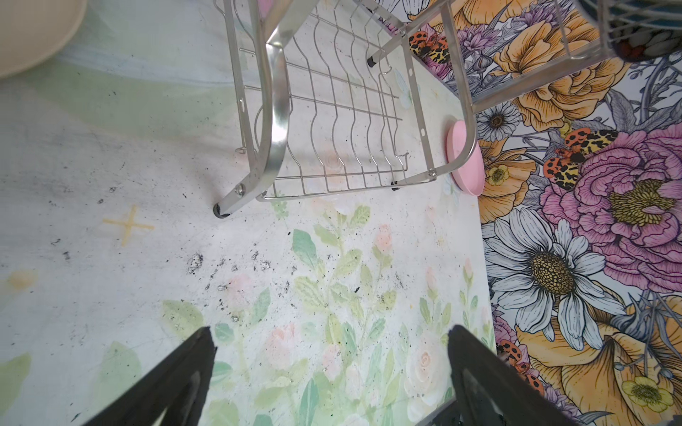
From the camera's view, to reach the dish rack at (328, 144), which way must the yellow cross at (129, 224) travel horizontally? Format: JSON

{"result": "right"}

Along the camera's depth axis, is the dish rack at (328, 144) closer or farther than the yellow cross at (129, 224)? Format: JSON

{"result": "farther"}

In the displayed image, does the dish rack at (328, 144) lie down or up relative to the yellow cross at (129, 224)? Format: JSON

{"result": "up"}

